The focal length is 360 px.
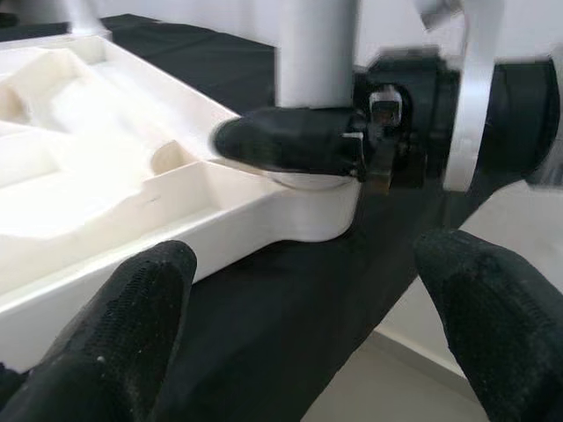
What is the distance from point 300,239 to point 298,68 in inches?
4.55

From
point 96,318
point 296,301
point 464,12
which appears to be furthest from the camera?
point 296,301

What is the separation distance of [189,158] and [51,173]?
0.361 feet

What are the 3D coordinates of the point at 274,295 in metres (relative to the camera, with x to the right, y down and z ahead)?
(-0.005, 0.050, 0.212)

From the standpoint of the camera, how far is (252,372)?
0.627 ft

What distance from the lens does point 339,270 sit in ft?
0.79

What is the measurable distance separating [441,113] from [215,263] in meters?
0.14

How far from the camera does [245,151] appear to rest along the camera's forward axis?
17.4cm

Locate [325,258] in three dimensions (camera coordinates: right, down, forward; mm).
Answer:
(28, 31, 239)

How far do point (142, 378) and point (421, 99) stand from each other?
0.14 m

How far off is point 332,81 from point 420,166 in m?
0.06

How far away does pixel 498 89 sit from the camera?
0.14 m

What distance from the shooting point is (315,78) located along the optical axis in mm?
165

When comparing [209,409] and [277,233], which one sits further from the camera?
[277,233]

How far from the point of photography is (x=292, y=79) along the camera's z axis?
0.17 metres

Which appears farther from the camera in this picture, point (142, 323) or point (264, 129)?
point (264, 129)

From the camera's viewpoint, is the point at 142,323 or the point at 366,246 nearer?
the point at 142,323

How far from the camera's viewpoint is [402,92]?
156 mm

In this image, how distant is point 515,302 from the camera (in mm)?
65

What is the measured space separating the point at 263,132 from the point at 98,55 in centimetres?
41.6

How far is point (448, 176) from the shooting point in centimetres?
15.7

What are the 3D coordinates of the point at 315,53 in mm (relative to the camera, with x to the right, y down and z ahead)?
(15, -73, 163)

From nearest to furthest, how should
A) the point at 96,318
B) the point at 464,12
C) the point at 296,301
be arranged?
the point at 96,318 → the point at 464,12 → the point at 296,301
